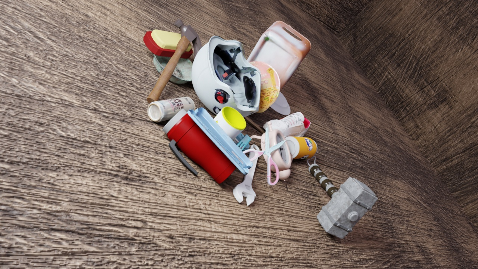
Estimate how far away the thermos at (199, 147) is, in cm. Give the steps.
Edges: (170, 120), (225, 180)
True span parallel to the image plane ≈ 20.5 cm
Span in pixels = √((225 − 170)² + (180 − 120)²) = 81 px
Focal length ≈ 340 px
Distance from the camera = focal length × true span / span in pixels = 340 × 20.5 / 81 = 86.0 cm
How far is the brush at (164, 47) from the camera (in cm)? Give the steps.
Edges: (143, 40), (192, 48)
True span parallel to the image plane ≈ 15.4 cm
Span in pixels = √((192 − 143)² + (48 − 40)²) = 50 px
Distance from the camera = focal length × true span / span in pixels = 340 × 15.4 / 50 = 104.7 cm
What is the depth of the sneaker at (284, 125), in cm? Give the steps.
Edges: (263, 127), (303, 115)
True span parallel to the image plane ≈ 15.6 cm
Span in pixels = √((303 − 263)² + (127 − 115)²) = 42 px
Distance from the camera = focal length × true span / span in pixels = 340 × 15.6 / 42 = 126.3 cm
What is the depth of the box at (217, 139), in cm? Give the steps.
Edges: (192, 110), (248, 172)
True span parallel to the image plane ≈ 20.9 cm
Span in pixels = √((248 − 192)² + (172 − 110)²) = 84 px
Distance from the camera = focal length × true span / span in pixels = 340 × 20.9 / 84 = 84.6 cm
